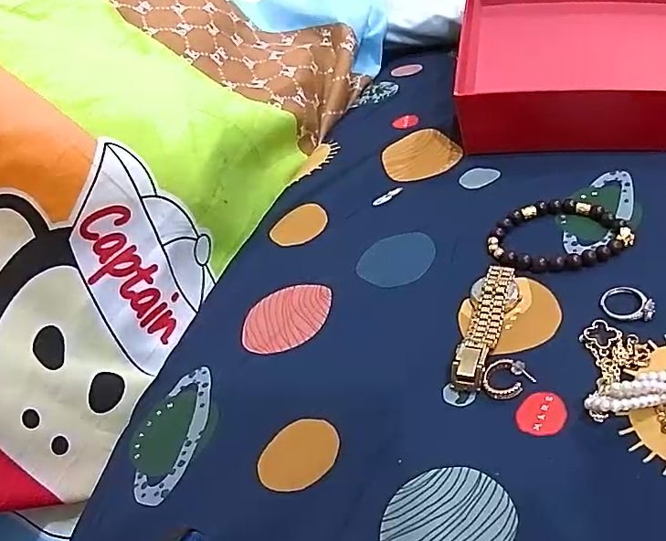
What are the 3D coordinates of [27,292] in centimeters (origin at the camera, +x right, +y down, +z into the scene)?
(-15.3, 0.5, 25.1)

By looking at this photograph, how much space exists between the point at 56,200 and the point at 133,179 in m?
0.044

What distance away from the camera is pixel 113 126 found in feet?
0.939

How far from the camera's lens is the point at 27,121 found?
0.244 meters

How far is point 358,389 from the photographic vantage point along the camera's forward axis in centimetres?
23.1

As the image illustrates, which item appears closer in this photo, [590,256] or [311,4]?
[590,256]

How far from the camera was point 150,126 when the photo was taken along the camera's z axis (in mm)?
306

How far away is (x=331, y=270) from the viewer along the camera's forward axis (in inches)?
11.77

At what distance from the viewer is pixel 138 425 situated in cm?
25.6

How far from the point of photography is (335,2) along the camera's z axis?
0.502m

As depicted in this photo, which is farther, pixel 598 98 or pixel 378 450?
pixel 598 98

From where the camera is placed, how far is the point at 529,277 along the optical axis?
25.4cm

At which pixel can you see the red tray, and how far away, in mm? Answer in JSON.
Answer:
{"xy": [630, 119], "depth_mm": 294}

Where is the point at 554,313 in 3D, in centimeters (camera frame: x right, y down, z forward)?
(9.6, 1.8, 23.1)

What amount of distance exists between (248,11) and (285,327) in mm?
369

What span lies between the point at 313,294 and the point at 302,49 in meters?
0.276

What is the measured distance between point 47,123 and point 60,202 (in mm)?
41

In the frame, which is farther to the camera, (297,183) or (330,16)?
(330,16)
